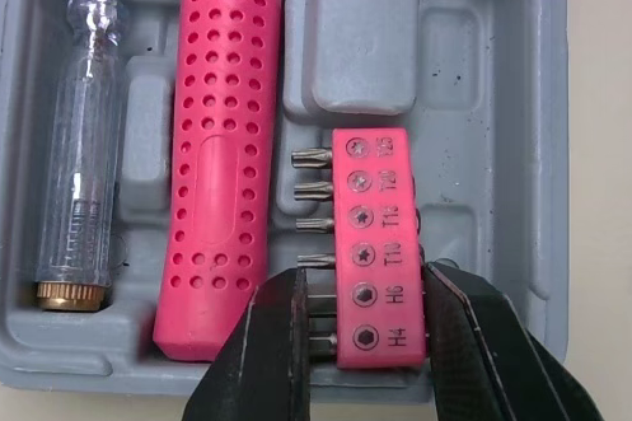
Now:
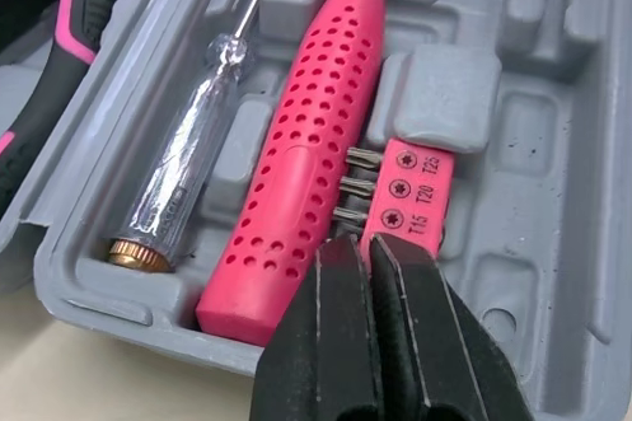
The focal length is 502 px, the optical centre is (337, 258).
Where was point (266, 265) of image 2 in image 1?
[214, 281]
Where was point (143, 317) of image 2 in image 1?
[101, 368]
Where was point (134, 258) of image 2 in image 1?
[67, 299]
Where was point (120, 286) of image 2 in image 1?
[63, 338]
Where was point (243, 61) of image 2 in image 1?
[116, 21]
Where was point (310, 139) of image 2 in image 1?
[226, 124]
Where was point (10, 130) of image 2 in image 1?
out of view
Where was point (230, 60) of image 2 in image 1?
[101, 24]
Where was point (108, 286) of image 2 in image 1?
[52, 337]
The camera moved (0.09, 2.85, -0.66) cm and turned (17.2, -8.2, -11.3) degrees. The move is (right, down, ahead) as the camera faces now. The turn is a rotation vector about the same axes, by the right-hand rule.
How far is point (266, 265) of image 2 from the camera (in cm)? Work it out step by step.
In image 1: (214, 281)
Lens distortion: small
Corrected for the turn = (214, 281) rotated by (-17.2, 8.2, 11.3) degrees = (266, 417)
Parallax in y = 417 − 265 = 152 px
Pixels from centre = 417 − 258 = 159 px
Depth = (focal length × move down − pixels from centre × move ahead) / parallax = (502 × 2.85 − 159 × (-0.66)) / 152 = (1430.7 − (-104.94)) / 152 = 1535.64 / 152 = 10.1 cm
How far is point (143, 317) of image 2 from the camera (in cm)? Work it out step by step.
In image 1: (101, 368)
Lens distortion: small
Corrected for the turn = (101, 368) rotated by (-17.2, 8.2, 11.3) degrees = (132, 483)
Parallax in y = 483 − 317 = 166 px
Pixels from centre = 483 − 258 = 225 px
Depth = (focal length × move down − pixels from centre × move ahead) / parallax = (502 × 2.85 − 225 × (-0.66)) / 166 = (1430.7 − (-148.5)) / 166 = 1579.2 / 166 = 9.5 cm
